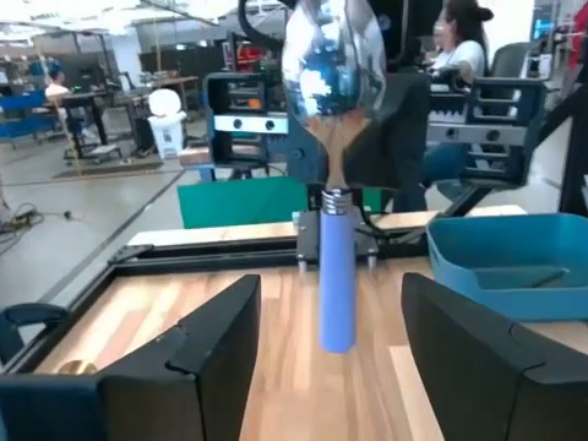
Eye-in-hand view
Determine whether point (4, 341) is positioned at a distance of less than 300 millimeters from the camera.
no
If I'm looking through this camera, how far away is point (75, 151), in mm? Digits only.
5428
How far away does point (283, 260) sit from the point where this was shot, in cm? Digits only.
63.6
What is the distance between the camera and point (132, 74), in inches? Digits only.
201.5
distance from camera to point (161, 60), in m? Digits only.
5.082
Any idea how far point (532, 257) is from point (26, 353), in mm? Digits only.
658
